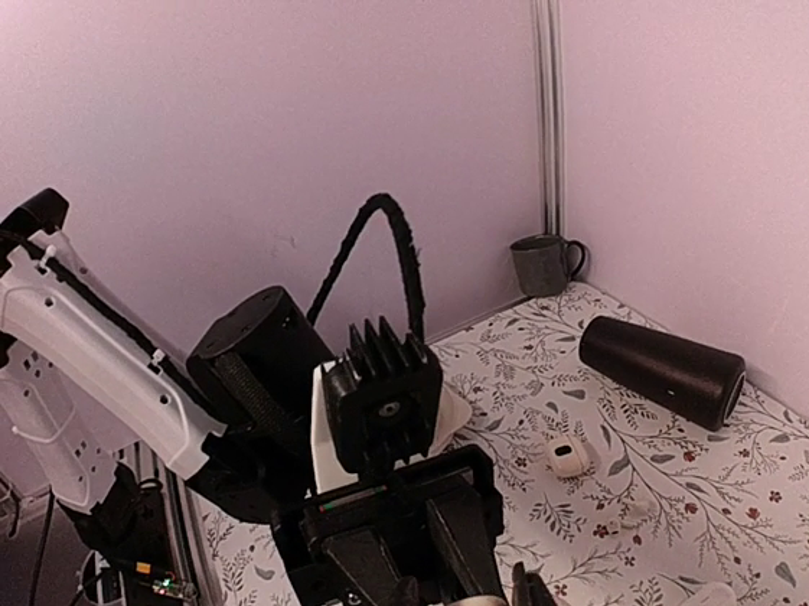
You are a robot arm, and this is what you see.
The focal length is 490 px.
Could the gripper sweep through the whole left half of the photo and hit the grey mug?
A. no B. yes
A
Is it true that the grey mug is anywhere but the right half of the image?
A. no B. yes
A
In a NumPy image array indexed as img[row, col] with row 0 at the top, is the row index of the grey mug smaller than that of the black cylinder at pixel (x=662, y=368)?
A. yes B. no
A
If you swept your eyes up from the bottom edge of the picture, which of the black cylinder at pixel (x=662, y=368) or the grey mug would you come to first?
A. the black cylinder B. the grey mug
A
